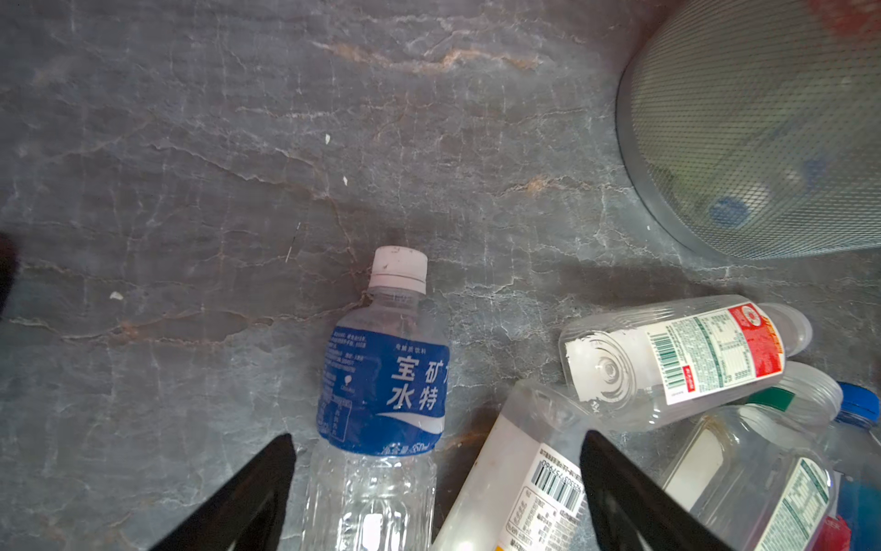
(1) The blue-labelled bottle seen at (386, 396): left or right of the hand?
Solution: left
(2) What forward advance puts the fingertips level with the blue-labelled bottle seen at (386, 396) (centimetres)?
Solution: 3.5 centimetres
